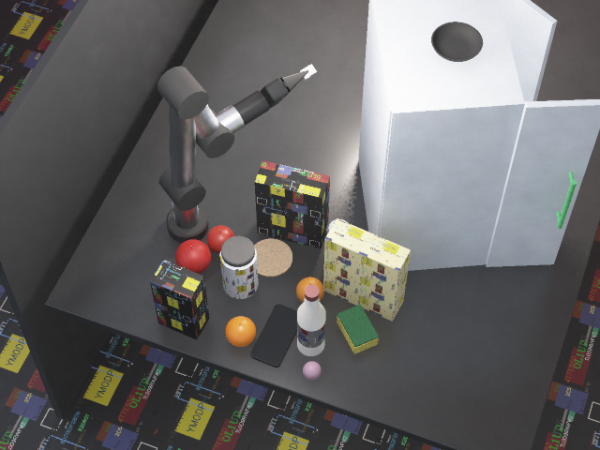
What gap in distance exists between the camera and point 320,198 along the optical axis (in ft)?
8.537

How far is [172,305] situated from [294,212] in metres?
0.346

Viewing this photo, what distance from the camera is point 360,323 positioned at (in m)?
2.624

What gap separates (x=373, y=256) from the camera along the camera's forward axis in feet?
8.222

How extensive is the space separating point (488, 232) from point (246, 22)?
0.931m

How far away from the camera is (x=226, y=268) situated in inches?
102.42

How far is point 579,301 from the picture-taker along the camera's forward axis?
3459 mm

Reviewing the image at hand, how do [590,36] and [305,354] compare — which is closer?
[305,354]

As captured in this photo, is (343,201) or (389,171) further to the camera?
(343,201)

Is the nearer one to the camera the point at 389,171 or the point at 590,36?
the point at 389,171

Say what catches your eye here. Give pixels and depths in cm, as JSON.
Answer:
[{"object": "box", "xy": [365, 269], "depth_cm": 255.0}, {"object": "ball", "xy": [311, 370], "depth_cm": 256.3}]

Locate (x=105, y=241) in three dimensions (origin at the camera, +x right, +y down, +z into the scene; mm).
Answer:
(-447, 38, 2784)

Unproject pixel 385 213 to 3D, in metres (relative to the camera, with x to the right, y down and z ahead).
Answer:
(0.179, -0.025, 2.534)

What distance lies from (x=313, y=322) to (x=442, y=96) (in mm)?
552

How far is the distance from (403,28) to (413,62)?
8.8 cm

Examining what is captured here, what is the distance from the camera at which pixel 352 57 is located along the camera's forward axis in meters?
3.086

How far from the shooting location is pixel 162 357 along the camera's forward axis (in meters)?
3.362

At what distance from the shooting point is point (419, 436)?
2.525 meters
